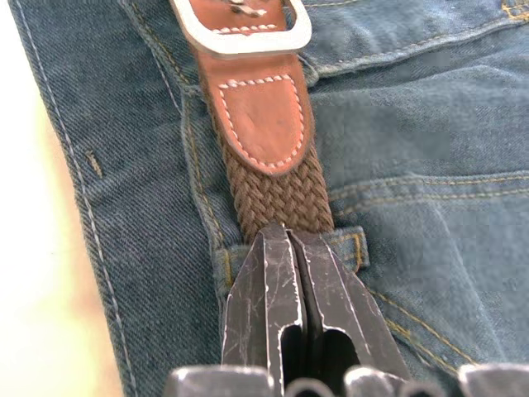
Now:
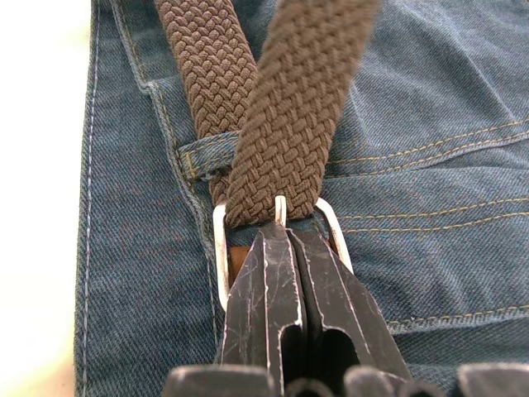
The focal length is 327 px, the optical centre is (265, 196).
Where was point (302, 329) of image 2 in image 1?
on the gripper
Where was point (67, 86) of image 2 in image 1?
out of view
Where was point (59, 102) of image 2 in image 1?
out of view
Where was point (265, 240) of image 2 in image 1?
on the gripper
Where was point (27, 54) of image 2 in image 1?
out of view
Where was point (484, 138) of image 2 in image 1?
out of view
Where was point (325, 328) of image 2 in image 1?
on the gripper
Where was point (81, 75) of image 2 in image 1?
out of view
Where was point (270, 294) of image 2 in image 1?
on the gripper
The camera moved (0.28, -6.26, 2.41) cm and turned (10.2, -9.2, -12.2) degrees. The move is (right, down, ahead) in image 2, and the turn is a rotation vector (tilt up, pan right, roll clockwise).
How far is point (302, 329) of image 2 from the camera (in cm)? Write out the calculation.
Match in image 1: it moves with the camera, so can't triangulate
Estimated depth ≈ 5.9 cm
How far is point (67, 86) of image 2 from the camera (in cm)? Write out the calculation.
Match in image 1: out of view, so can't triangulate
Estimated depth ≈ 13.5 cm
